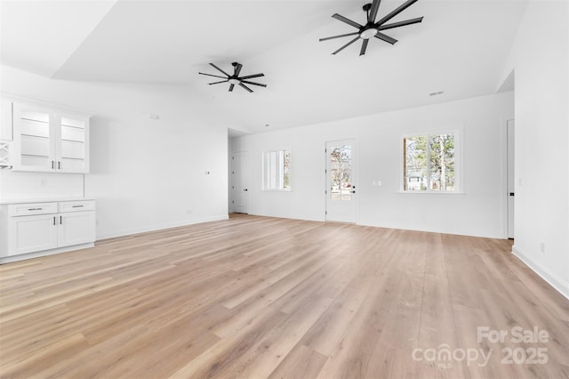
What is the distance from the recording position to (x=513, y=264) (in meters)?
3.18

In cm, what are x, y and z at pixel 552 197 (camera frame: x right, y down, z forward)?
(300, 9, 255)

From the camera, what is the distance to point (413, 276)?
9.22 ft

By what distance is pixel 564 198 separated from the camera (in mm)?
2338

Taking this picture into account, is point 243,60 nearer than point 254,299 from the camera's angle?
No

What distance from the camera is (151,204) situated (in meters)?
5.66

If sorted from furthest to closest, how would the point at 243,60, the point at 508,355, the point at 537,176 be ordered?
1. the point at 243,60
2. the point at 537,176
3. the point at 508,355

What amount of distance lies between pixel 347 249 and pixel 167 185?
478 cm

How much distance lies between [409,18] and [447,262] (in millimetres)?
3690

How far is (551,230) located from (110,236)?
7.12m

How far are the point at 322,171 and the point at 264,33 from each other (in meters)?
4.15

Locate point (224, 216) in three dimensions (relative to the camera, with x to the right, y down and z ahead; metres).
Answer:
(-1.97, 0.89, 7.47)

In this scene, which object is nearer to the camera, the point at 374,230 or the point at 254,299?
the point at 254,299

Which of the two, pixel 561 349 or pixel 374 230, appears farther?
pixel 374 230

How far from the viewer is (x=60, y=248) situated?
3.80m

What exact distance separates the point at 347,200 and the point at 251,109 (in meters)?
3.97

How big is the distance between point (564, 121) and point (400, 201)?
3.57 meters

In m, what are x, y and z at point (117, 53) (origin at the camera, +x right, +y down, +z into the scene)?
(-2.75, -2.23, 3.76)

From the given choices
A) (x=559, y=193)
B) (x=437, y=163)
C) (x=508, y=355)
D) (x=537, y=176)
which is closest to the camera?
(x=508, y=355)

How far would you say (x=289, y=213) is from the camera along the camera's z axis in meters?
7.75

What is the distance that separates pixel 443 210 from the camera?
529cm

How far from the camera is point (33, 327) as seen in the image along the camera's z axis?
1.79 metres

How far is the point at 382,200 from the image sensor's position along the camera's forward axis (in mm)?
6000
